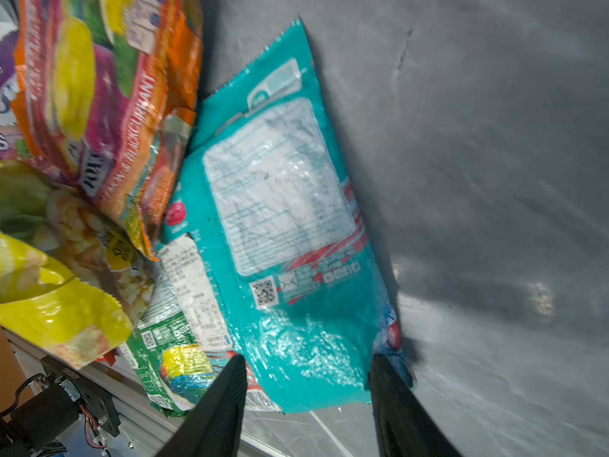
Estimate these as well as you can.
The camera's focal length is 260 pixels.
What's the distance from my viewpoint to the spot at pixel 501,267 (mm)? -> The spot at pixel 501,267 sits 97 mm from the camera.
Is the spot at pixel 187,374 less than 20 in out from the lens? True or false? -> true
